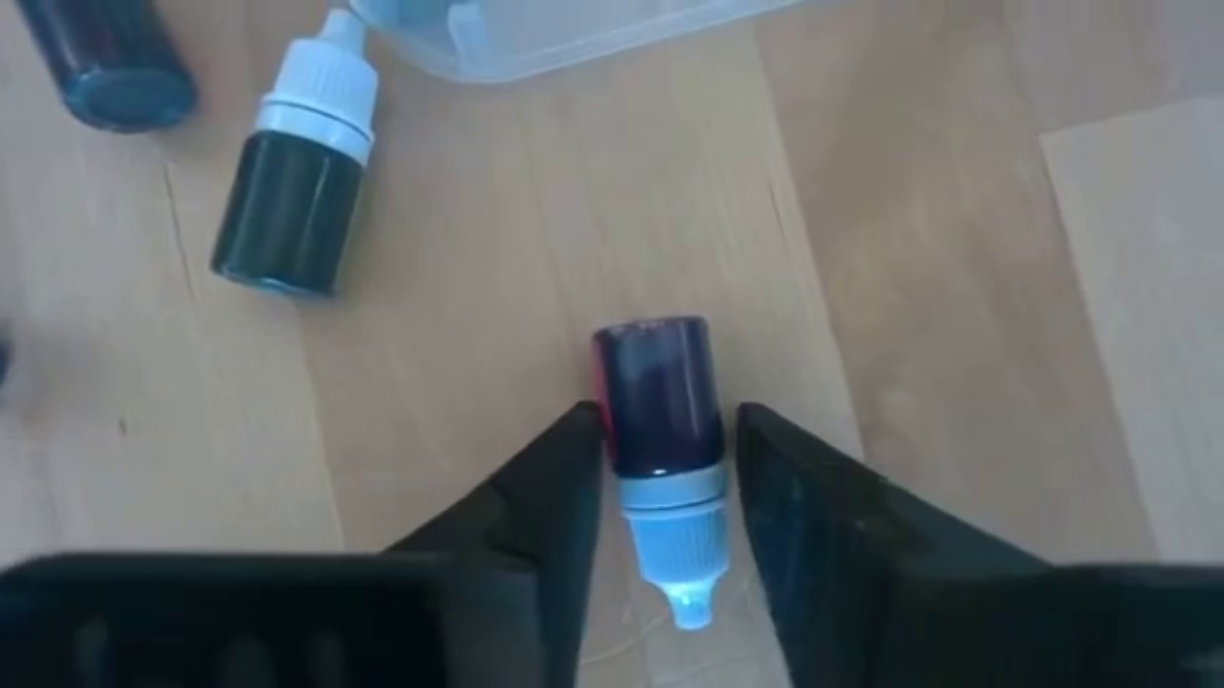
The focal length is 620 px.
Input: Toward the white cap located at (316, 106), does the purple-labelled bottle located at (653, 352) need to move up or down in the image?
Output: Up.
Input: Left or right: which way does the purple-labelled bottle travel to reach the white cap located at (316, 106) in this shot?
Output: Left.
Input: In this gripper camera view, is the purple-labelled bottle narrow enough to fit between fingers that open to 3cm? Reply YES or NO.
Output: YES.
